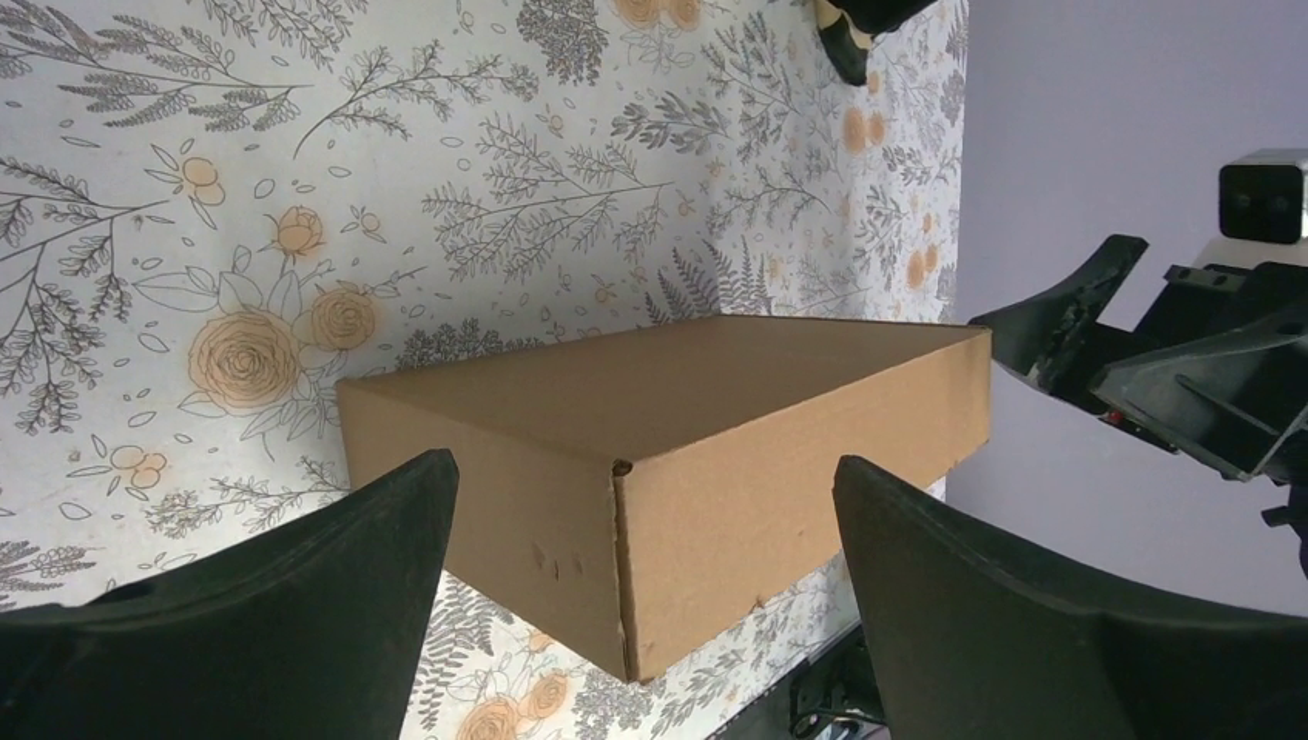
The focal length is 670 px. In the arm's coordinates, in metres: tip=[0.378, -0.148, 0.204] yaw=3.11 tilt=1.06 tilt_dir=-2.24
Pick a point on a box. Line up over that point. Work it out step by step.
Box: at (647, 443)
Spot straight below the gripper: (543, 438)
Offset right in the picture ≈ 0.018 m
Offset up in the picture ≈ -0.001 m
Picture right, in the arm's axes = (cos(yaw), sin(yaw)) = (cos(3.11), sin(3.11)) = (-1.000, 0.032)
Picture up, in the arm's axes = (-sin(yaw), cos(yaw)) = (-0.032, -1.000)
Move = offset right × picture right + offset up × picture up = 0.018 × (-1.000, 0.032) + (-0.001) × (-0.032, -1.000) = (-0.018, 0.002) m
Goal = tip + move = (0.378, -0.148) + (-0.018, 0.002) = (0.360, -0.146) m
Length of the move = √((-0.018)² + 0.002²) = 0.018 m
Lined up before the move (within 0.02 m)? 0.018 < 0.02, so yes
